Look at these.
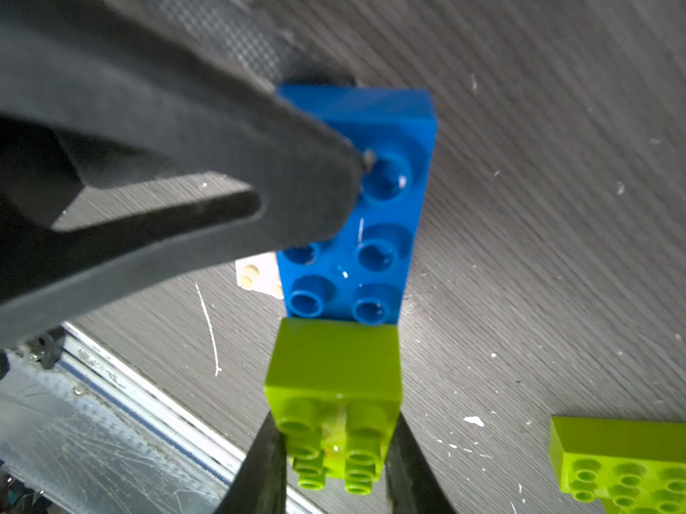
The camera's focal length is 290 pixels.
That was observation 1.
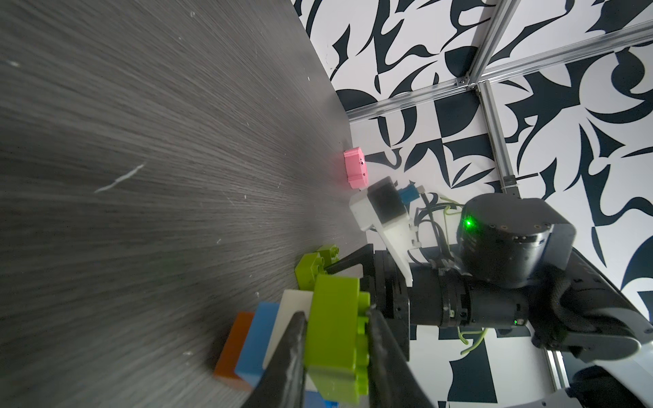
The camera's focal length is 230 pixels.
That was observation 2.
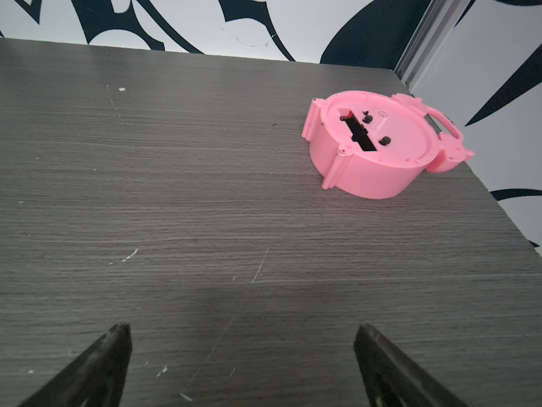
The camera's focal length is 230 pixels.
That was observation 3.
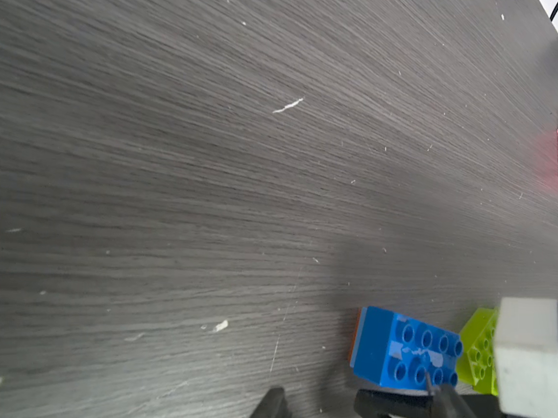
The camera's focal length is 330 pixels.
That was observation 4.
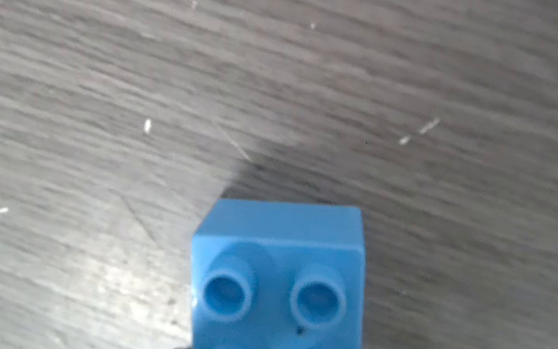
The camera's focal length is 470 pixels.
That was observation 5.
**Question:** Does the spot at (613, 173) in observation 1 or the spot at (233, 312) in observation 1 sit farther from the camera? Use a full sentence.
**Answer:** Comparing how far the spot at (613, 173) in observation 1 and the spot at (233, 312) in observation 1 are from the camera, the farther is the spot at (233, 312) in observation 1.

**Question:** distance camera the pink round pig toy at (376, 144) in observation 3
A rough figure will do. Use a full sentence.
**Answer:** From the lens, the pink round pig toy at (376, 144) in observation 3 is about 20 cm away.

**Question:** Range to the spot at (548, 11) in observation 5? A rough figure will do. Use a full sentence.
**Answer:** The image puts the spot at (548, 11) in observation 5 at a depth of 9 cm.

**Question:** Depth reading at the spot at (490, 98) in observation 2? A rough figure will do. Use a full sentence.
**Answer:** The camera is separated from the spot at (490, 98) in observation 2 by 71 cm.

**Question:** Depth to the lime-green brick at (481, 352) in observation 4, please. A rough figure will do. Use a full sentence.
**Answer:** Measured from the camera, the lime-green brick at (481, 352) in observation 4 is 25 cm away.

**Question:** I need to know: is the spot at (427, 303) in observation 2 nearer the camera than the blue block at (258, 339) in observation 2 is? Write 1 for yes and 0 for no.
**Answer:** 0

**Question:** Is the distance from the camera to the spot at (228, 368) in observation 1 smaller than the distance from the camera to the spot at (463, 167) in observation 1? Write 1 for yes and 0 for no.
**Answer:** 0

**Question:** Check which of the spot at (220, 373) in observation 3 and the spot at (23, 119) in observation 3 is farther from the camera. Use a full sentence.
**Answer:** When the spot at (220, 373) in observation 3 and the spot at (23, 119) in observation 3 are compared by camera distance, the farther is the spot at (23, 119) in observation 3.

